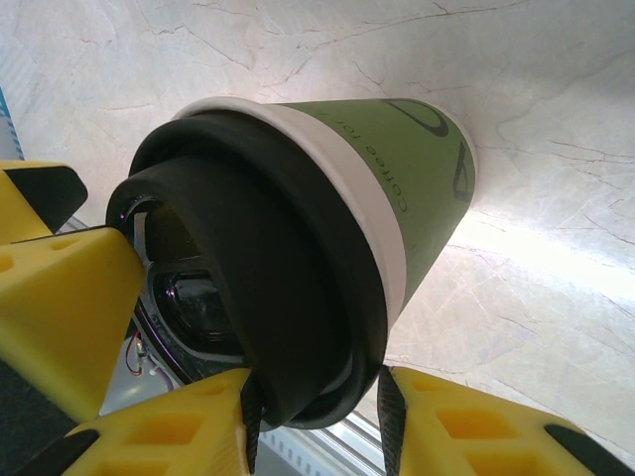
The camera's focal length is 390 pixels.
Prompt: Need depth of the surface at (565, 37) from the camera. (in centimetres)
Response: ~13.2 centimetres.

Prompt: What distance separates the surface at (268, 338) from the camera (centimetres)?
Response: ~7.3 centimetres.

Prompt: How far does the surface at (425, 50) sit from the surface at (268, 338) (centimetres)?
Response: ~14.3 centimetres.

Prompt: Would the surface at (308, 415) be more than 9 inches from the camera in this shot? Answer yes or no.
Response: No.

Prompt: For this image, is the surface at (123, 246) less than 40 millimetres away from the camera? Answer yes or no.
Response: No.

